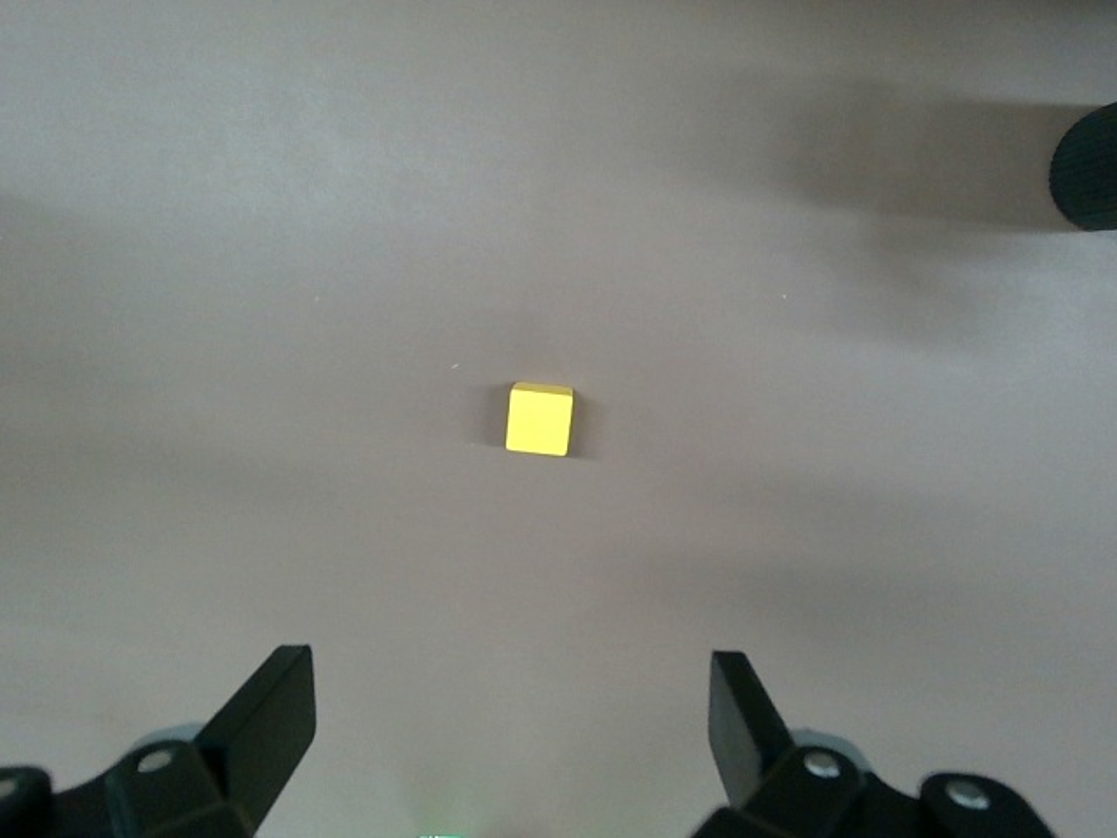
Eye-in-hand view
Find the true width of the yellow block. [inches] Leave out the unit.
Answer: 1.9
